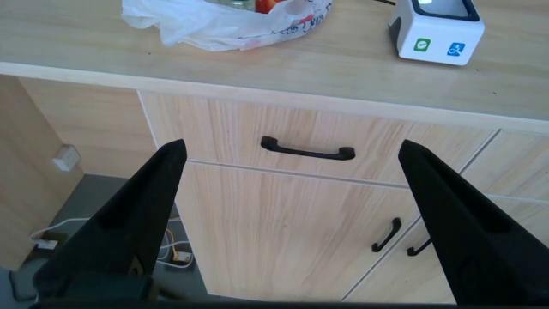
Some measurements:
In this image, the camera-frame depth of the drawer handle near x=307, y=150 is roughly 38.1 cm.
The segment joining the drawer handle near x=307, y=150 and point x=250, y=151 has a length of 7.8 cm.
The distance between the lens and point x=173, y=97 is 33.4 cm.
